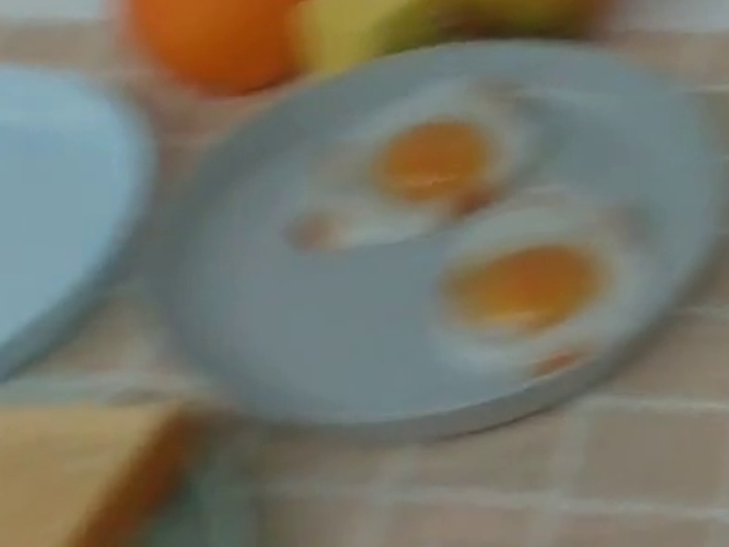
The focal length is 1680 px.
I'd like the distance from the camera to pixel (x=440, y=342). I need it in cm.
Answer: About 51.1 centimeters.
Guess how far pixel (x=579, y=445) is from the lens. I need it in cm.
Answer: Its depth is about 46.9 centimeters.
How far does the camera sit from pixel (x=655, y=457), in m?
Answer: Roughly 0.460 meters.
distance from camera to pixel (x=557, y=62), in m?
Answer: It's about 0.590 meters away.
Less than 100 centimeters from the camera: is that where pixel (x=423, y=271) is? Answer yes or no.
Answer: Yes.
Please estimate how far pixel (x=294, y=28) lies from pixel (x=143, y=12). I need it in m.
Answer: It comes to 0.053 meters.
